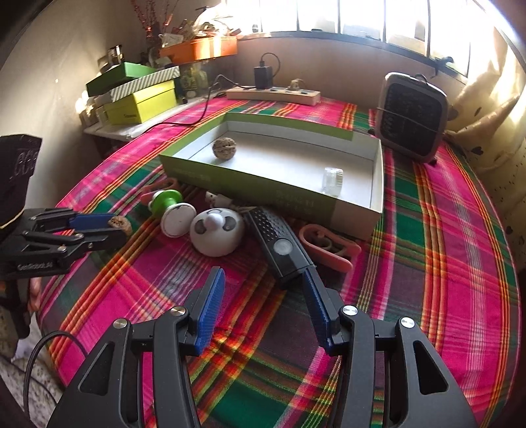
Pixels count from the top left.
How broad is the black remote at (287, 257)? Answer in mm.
25 mm
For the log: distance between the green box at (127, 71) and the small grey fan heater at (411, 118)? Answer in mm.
595 mm
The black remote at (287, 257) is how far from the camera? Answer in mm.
130 mm
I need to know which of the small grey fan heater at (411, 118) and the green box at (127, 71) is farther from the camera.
the green box
